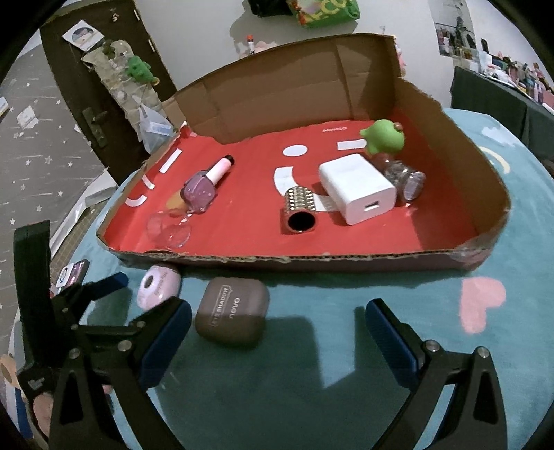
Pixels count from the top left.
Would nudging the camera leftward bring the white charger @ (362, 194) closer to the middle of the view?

No

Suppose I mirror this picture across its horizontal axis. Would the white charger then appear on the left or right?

Right

